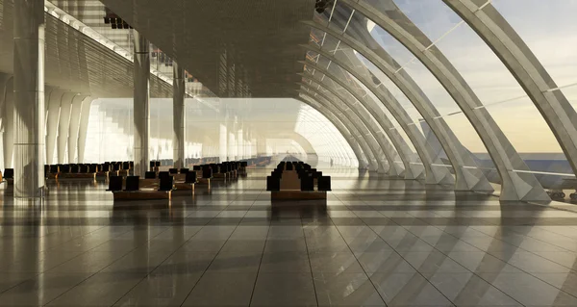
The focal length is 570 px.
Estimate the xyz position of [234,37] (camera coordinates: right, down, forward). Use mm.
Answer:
(-2002, -4287, 21125)

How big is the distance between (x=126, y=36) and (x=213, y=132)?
66.7ft

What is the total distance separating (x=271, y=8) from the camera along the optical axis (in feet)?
55.6

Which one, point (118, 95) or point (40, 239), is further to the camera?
point (118, 95)

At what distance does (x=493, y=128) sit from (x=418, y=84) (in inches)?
219

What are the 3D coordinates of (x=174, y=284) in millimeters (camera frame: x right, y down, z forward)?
(-1219, 1399, 6133)

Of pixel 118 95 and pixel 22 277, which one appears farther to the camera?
pixel 118 95

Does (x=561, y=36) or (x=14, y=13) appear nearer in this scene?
(x=14, y=13)

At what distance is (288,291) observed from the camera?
5898 millimetres

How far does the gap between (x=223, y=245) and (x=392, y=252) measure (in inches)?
99.8

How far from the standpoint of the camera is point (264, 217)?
493 inches

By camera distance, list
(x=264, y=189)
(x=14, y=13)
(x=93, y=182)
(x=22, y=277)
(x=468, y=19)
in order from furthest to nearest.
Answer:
1. (x=93, y=182)
2. (x=264, y=189)
3. (x=14, y=13)
4. (x=468, y=19)
5. (x=22, y=277)

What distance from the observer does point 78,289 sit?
5.91 m

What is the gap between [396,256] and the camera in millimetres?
7855

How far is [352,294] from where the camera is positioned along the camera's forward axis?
19.0 ft

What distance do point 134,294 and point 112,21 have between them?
16.9m

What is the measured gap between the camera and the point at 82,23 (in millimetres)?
20891

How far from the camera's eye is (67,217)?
12.2m

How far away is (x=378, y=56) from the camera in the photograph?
20.9m

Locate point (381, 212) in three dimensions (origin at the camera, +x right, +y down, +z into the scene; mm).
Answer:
(2243, 1418, 13859)

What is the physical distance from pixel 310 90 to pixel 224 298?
3394 centimetres

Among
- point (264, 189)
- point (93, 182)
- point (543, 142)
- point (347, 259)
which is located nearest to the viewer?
point (347, 259)

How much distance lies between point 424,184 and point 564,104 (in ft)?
40.8
